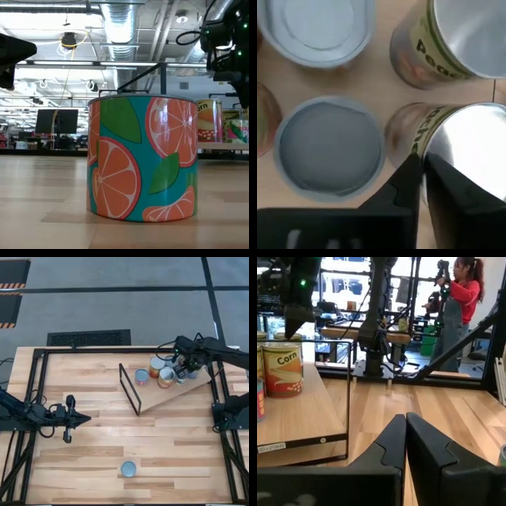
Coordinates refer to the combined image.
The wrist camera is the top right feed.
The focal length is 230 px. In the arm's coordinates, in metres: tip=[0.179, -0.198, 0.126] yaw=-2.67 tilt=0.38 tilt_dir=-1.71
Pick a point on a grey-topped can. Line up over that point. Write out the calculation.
Grey-topped can: at (327, 149)
Where the gripper would land: (386, 140)
Gap right in the image ~ -0.047 m
Gap up in the image ~ 0.002 m
Image right, in the arm's axes = (cos(yaw), sin(yaw)) = (cos(-2.67), sin(-2.67)) = (-0.891, -0.454)
Image up, in the arm's axes = (-sin(yaw), cos(yaw)) = (0.454, -0.891)
Move = gap right * image right + gap up * image up = -0.047 * (-0.891, -0.454) + 0.002 * (0.454, -0.891) = (0.043, 0.020) m
Target = tip + move = (0.179, -0.198) + (0.043, 0.020) = (0.222, -0.178) m
Length of the move = sqrt(0.043**2 + 0.020**2) = 0.047 m
Lined up before the move (within 0.02 m)? 0.047 >= 0.02, so no
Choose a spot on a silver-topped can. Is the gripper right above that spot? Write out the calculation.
Silver-topped can: at (481, 162)
Where the gripper would land: (386, 140)
Gap right in the image ~ 0.036 m
Gap up in the image ~ -0.003 m
Image right, in the arm's axes = (cos(yaw), sin(yaw)) = (cos(-2.67), sin(-2.67)) = (-0.891, -0.454)
Image up, in the arm's axes = (-sin(yaw), cos(yaw)) = (0.454, -0.891)
Move = gap right * image right + gap up * image up = 0.036 * (-0.891, -0.454) + (-0.003) * (0.454, -0.891) = (-0.033, -0.014) m
Target = tip + move = (0.179, -0.198) + (-0.033, -0.014) = (0.146, -0.212) m
Length of the move = sqrt((-0.033)**2 + (-0.014)**2) = 0.036 m
Lined up (within 0.02 m)? 0.036 >= 0.02, so no
